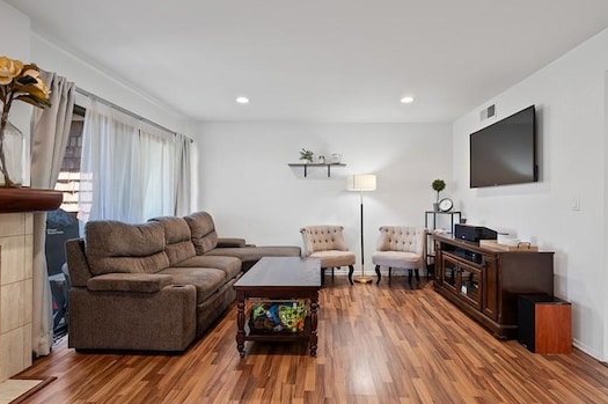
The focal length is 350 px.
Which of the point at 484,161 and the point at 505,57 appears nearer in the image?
the point at 505,57

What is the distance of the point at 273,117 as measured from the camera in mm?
5479

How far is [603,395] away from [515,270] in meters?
1.13

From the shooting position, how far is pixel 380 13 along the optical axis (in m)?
2.39

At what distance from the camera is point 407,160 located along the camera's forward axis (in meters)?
5.79

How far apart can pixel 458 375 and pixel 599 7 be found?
2.69m

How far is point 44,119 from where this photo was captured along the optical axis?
111 inches

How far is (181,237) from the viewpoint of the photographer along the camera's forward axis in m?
4.39

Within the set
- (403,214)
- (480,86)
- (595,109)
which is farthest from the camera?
(403,214)

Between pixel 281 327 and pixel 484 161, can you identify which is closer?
pixel 281 327

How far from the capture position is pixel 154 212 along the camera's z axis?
15.7 feet

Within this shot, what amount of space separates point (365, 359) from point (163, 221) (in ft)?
8.92

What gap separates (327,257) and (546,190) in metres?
2.82

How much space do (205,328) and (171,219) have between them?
1597 millimetres

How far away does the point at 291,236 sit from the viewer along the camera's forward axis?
5861 millimetres

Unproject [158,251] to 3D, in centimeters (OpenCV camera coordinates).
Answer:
(-154, 53, 375)

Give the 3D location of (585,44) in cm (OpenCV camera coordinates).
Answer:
(230, -129, 277)

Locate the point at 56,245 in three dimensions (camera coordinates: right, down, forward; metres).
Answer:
(-2.38, 0.42, 3.45)

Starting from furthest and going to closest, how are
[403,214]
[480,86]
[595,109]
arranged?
1. [403,214]
2. [480,86]
3. [595,109]

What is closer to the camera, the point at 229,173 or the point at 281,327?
the point at 281,327

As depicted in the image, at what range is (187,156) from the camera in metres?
5.48

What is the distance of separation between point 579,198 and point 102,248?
4.04 meters

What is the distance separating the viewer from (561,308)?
2754 mm
